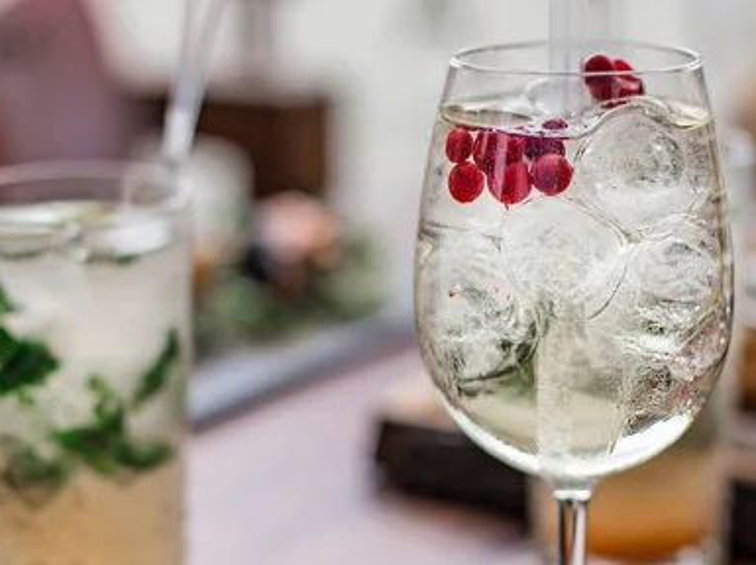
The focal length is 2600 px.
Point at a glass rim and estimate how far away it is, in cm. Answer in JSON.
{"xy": [52, 175], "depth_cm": 77.2}
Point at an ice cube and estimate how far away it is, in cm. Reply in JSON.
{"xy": [468, 308], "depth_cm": 66.3}
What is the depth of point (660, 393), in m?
0.67
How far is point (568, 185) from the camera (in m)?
0.65
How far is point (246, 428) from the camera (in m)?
0.98
